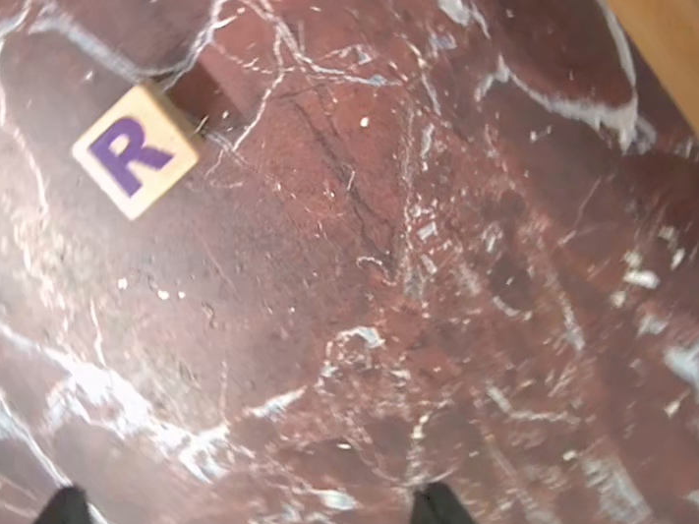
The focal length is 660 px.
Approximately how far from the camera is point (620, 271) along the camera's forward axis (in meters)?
0.268

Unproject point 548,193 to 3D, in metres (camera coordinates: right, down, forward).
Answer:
(0.070, -0.025, 0.254)

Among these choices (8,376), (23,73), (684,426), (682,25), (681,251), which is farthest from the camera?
(684,426)

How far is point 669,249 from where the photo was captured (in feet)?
0.880

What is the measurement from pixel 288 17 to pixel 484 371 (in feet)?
0.473

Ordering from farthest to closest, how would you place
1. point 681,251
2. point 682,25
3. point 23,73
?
1. point 681,251
2. point 23,73
3. point 682,25

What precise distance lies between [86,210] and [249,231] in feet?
0.194

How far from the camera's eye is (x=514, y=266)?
0.261m

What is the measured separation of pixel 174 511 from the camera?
0.886 feet

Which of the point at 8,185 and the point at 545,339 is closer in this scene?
the point at 8,185

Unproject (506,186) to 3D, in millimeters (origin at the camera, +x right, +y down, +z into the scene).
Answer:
(55, -27, 250)

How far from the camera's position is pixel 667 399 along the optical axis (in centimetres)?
28.8

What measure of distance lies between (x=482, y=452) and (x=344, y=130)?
0.428 feet

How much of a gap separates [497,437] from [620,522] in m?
0.062

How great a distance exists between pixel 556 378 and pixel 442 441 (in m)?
0.049

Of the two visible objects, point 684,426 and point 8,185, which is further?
point 684,426

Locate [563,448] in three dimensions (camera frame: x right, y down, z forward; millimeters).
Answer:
(80, 64, 288)

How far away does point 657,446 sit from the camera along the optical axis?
0.963 feet

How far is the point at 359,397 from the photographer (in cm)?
26.7

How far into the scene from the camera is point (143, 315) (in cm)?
24.3

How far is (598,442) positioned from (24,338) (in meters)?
0.222

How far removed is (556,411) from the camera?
28.2 cm

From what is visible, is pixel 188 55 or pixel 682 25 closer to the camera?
pixel 682 25
